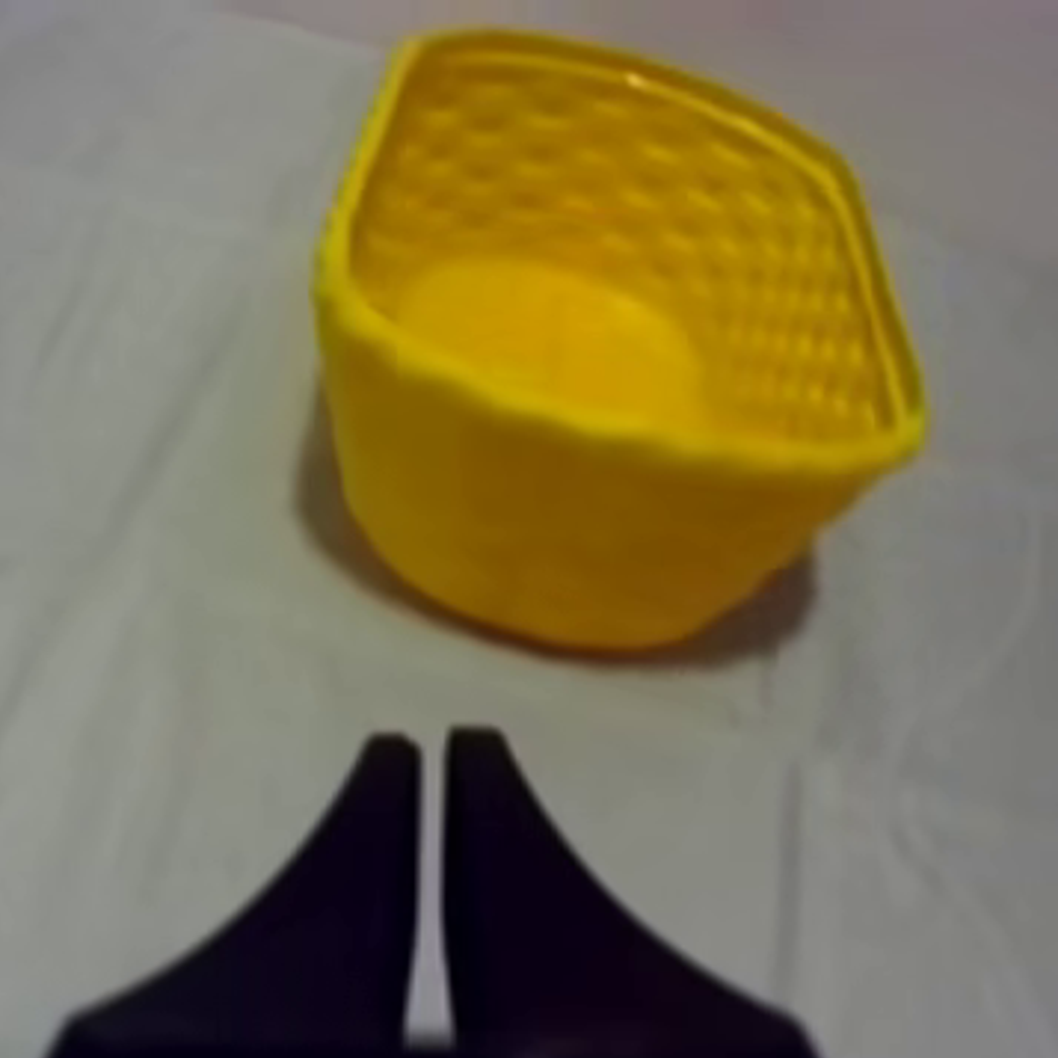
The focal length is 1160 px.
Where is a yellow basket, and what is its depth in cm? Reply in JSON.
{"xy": [635, 451], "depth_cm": 28.1}
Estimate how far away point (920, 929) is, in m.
0.33
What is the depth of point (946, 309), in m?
0.56
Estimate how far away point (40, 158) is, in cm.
47.2
